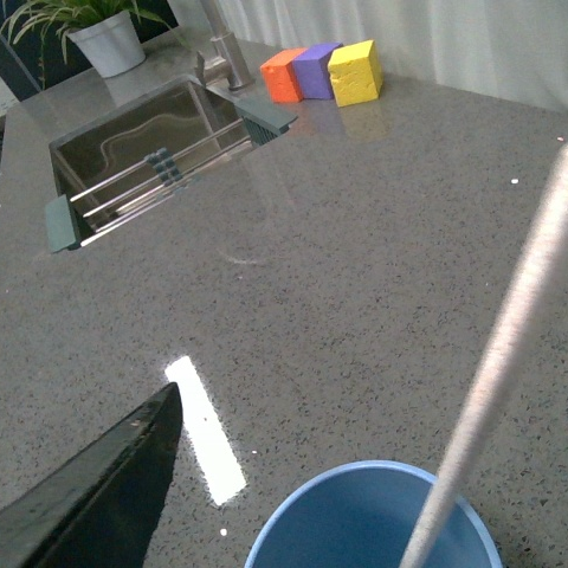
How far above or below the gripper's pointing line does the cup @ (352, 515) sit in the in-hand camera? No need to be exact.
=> down 11 cm
